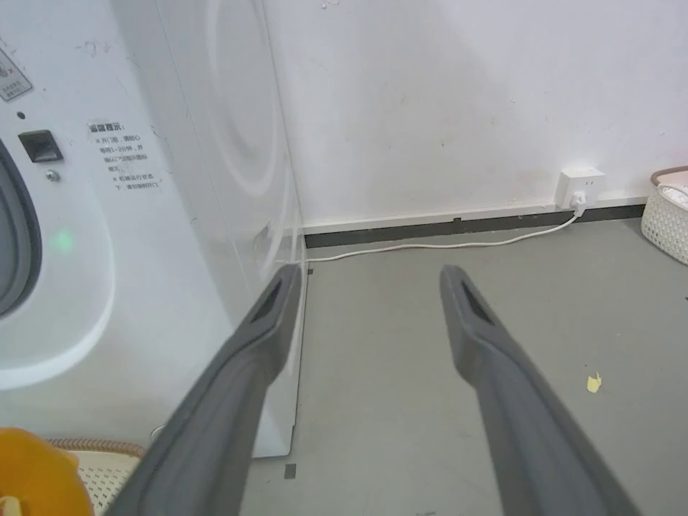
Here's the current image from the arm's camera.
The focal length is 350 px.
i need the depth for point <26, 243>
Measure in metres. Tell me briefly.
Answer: From the lens, point <26, 243> is about 0.299 m away.
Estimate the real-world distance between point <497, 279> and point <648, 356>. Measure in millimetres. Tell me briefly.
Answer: The 3D distance between point <497, 279> and point <648, 356> comes to 300 mm.
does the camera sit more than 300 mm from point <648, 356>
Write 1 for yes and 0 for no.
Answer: 1
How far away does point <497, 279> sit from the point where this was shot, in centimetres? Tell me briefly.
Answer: The distance between the lens and point <497, 279> is 77.0 cm.
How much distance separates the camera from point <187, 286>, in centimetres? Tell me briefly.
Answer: In camera coordinates, point <187, 286> has a depth of 30.4 cm.
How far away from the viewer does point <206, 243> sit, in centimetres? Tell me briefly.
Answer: From the lens, point <206, 243> is about 28.4 cm away.
